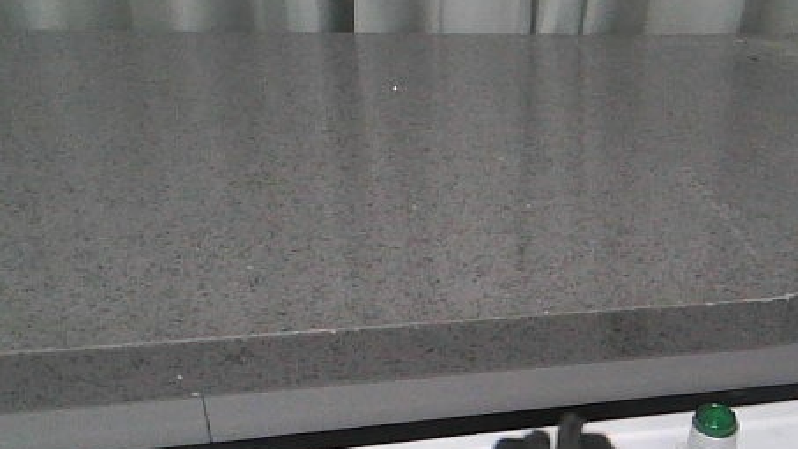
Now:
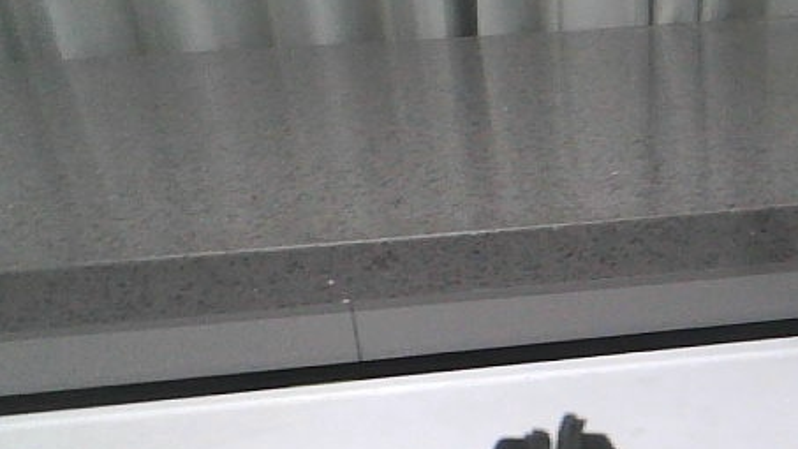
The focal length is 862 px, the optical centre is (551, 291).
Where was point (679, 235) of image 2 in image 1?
[536, 333]
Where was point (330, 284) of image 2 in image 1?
[179, 379]
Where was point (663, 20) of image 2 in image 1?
[545, 28]
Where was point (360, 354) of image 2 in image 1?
[208, 436]
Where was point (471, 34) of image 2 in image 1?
[346, 28]
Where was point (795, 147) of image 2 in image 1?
[654, 226]
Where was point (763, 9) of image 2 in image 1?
[643, 22]
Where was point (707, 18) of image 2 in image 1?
[588, 30]
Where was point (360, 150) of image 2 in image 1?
[218, 200]
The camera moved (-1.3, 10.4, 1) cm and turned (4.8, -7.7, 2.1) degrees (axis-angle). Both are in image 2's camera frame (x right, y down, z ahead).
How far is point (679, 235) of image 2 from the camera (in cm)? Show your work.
In image 1: (536, 333)
Lens distortion: small
With the camera's turn undone = (536, 333) rotated by (-4.8, 7.7, -2.1) degrees = (656, 405)
Parallax in y = 405 − 235 = 170 px
Pixels from centre = 405 − 291 = 114 px
Depth = (focal length × move down − pixels from centre × move ahead) ÷ parallax = (862 × 10.4 − 114 × 1) ÷ 170 = (8964.8 − 114) ÷ 170 = 8850.8 ÷ 170 = 52.1 cm
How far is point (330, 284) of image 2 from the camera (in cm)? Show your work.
In image 1: (179, 379)
Lens distortion: small
With the camera's turn undone = (179, 379) rotated by (-4.8, 7.7, -2.1) degrees = (311, 458)
Parallax in y = 458 − 284 = 174 px
Pixels from centre = 458 − 291 = 167 px
Depth = (focal length × move down − pixels from centre × move ahead) ÷ parallax = (862 × 10.4 − 167 × 1) ÷ 174 = (8964.8 − 167) ÷ 174 = 8797.8 ÷ 174 = 50.6 cm
